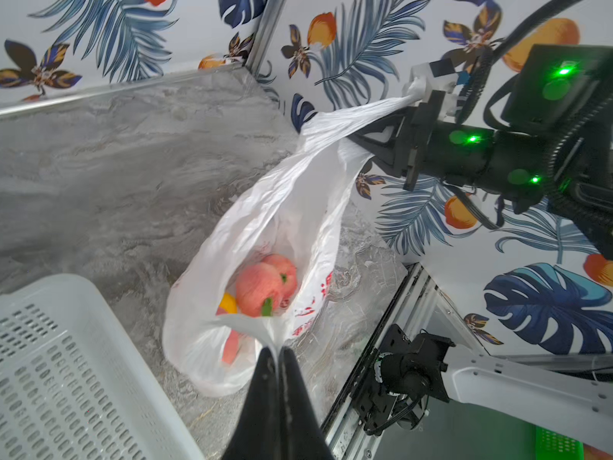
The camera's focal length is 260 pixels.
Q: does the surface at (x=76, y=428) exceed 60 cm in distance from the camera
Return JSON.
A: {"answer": false}
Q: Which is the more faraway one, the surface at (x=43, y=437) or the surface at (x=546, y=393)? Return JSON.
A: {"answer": "surface at (x=546, y=393)"}
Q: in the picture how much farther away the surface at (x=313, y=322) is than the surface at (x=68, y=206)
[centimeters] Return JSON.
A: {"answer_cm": 15.1}
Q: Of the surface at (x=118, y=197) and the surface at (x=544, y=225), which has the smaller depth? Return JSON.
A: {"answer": "surface at (x=118, y=197)"}
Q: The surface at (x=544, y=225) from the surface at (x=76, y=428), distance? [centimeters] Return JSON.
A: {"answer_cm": 80.3}
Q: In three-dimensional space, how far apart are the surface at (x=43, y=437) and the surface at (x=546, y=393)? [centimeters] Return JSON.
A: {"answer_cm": 59.6}
